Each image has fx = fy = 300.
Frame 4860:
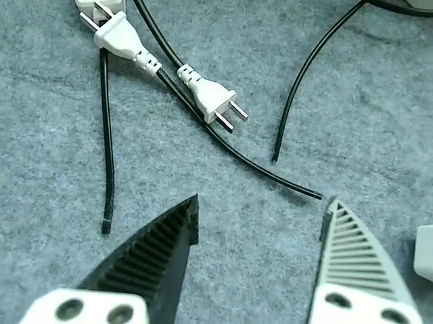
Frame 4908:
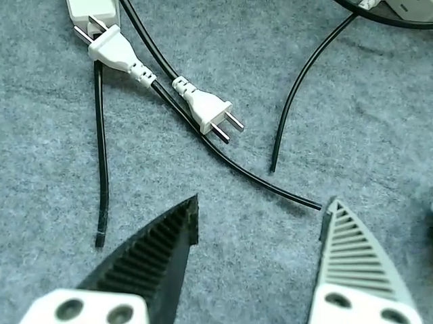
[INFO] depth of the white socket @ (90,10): 18.5 cm
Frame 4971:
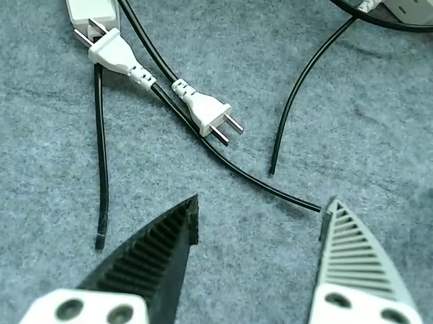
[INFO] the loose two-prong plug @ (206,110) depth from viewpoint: 18.4 cm
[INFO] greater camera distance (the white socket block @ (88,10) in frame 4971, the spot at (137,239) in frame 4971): the white socket block @ (88,10) in frame 4971
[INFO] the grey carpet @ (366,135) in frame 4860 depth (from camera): 20.1 cm
